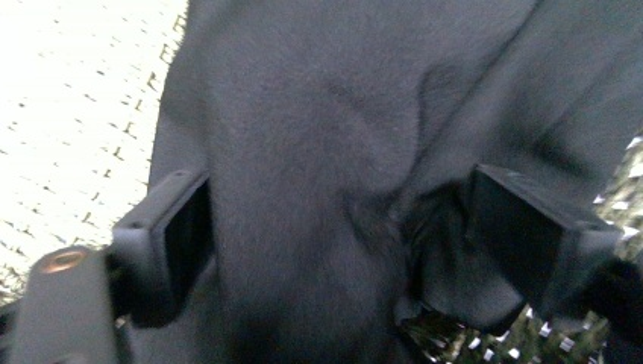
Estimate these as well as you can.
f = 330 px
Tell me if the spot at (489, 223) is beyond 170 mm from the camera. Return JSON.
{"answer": false}
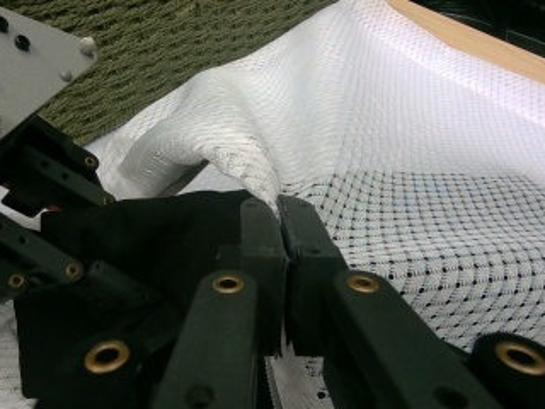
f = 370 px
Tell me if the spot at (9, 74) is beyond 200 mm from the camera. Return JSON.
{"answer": false}
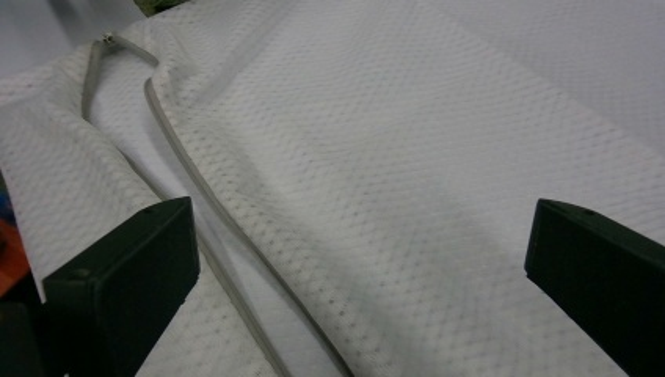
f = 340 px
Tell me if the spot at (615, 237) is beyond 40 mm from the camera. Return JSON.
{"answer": true}
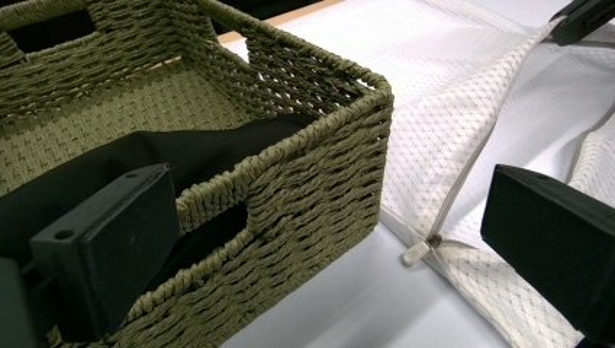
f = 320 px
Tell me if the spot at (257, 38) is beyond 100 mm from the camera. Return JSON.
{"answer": true}
